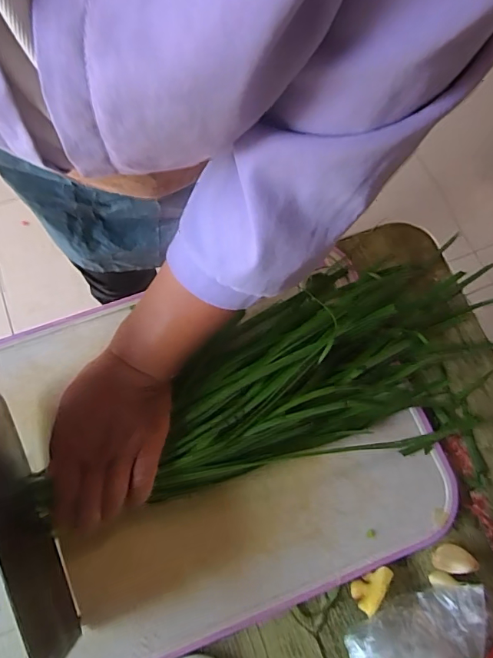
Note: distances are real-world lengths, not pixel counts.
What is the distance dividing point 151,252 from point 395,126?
447mm

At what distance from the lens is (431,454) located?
1.211 feet

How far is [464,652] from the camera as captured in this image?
30.1 cm

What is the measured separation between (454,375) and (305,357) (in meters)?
0.141

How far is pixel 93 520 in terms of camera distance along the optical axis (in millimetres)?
317

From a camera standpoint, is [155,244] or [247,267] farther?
[155,244]

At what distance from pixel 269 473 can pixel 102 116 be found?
0.926 ft

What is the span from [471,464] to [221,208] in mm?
290

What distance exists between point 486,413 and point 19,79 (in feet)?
1.309

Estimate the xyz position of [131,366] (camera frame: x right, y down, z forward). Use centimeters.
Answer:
(-8.4, 2.7, 33.4)

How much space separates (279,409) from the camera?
1.135 feet

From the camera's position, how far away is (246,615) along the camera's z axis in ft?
1.092

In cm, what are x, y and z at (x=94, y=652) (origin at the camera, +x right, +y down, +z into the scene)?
(-10.7, 22.7, 32.1)

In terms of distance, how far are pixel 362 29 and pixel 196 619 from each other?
1.191 feet

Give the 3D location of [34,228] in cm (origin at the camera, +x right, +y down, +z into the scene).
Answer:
(-59.4, -28.0, 127.4)

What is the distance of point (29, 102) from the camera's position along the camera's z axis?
0.588ft

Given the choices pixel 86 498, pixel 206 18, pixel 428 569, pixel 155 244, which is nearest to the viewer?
pixel 206 18

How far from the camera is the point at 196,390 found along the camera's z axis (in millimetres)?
367

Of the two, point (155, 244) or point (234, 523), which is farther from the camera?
point (155, 244)

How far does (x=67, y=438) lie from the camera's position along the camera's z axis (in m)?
0.326

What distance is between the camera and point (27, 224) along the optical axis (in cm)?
127.1

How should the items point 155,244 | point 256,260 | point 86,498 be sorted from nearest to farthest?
point 256,260 → point 86,498 → point 155,244

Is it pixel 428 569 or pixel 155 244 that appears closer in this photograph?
pixel 428 569
